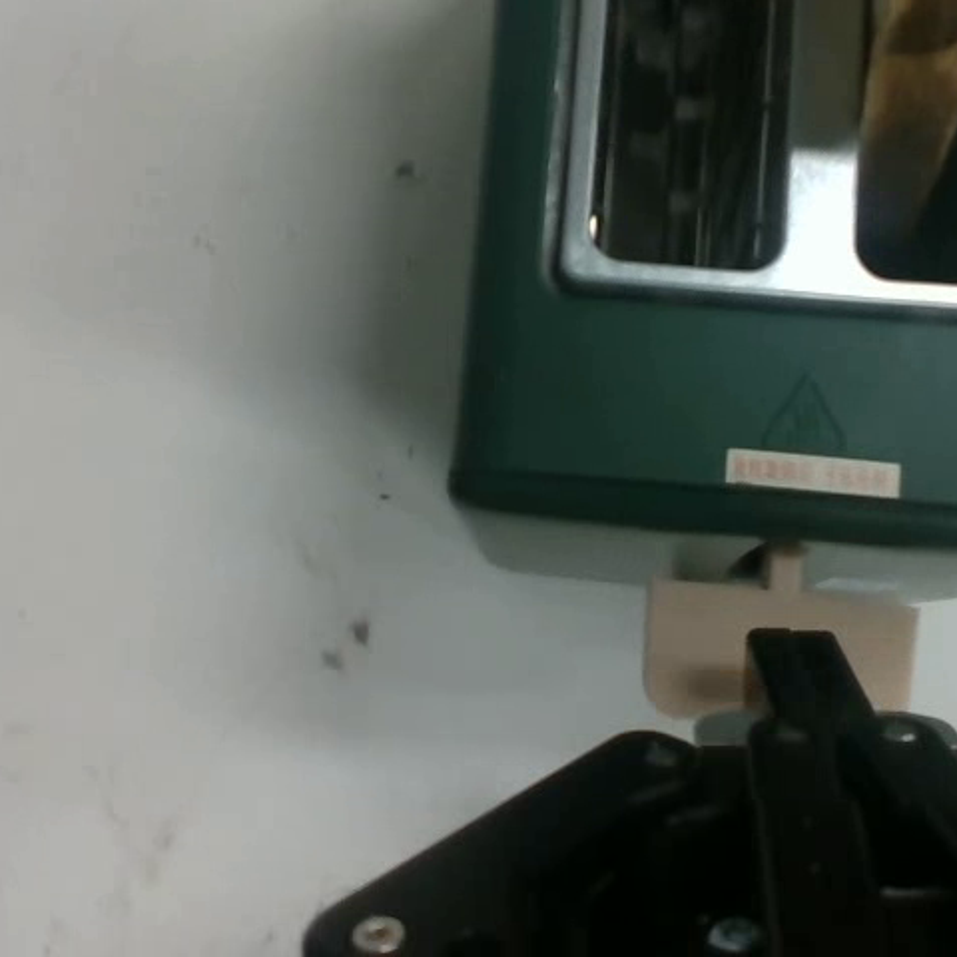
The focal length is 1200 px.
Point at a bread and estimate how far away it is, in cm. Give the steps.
Location: (922, 98)
Endpoints: (862, 119), (952, 142)
Apparent size = √((952 − 862)² + (142 − 119)²) = 93 px
Real size ≈ 1.8 cm
Distance = focal length × real size ÷ apparent size = 1200 × 1.8 ÷ 93 = 23.2 cm
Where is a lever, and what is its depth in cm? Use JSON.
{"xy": [694, 644], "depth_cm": 23.3}
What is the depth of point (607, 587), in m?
0.382
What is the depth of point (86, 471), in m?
0.382
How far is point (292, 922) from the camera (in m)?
0.363
